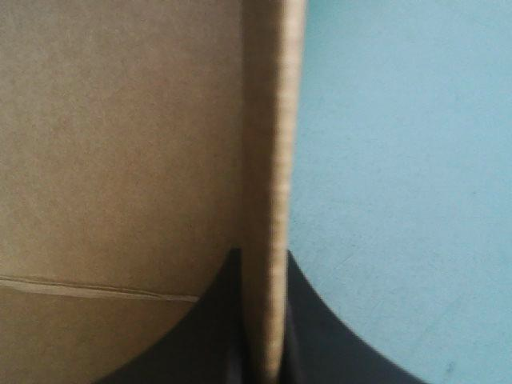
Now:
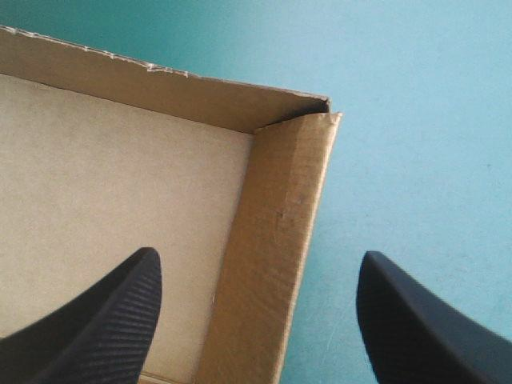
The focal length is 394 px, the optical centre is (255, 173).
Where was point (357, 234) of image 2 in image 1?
[365, 216]
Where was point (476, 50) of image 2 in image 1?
[490, 109]
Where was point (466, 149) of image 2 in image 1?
[466, 178]
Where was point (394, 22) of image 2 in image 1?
[433, 72]
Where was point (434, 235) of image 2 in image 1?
[426, 235]
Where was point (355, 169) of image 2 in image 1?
[377, 168]
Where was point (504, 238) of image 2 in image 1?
[480, 254]
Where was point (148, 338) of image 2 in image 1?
on the gripper
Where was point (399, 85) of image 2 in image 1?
[426, 117]
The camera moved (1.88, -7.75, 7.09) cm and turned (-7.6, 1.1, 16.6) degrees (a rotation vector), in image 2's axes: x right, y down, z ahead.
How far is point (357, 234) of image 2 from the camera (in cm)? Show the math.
In image 1: (365, 216)
Lens distortion: small
Without the rotation = (365, 216) rotated by (7.6, -1.1, -16.6) degrees = (357, 132)
Disparity in y = 132 - 234 = -102 px
Pixels from centre = 132 - 173 = -41 px
Depth = (focal length * move down - pixels from centre * move ahead) / disparity = (394 * (-7.75) - (-41) * 7.09) / (-102) = (-3053.5 - (-290.69)) / (-102) = -2762.81 / (-102) = 27.1 cm
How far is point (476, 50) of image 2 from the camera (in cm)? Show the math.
In image 1: (490, 109)
Lens distortion: small
Without the rotation = (490, 109) rotated by (7.6, -1.1, -16.6) degrees = (453, -11)
Disparity in y = -11 - 50 = -61 px
Pixels from centre = -11 - 173 = -184 px
Depth = (focal length * move down - pixels from centre * move ahead) / disparity = (394 * (-7.75) - (-184) * 7.09) / (-61) = (-3053.5 - (-1304.56)) / (-61) = -1748.94 / (-61) = 28.7 cm
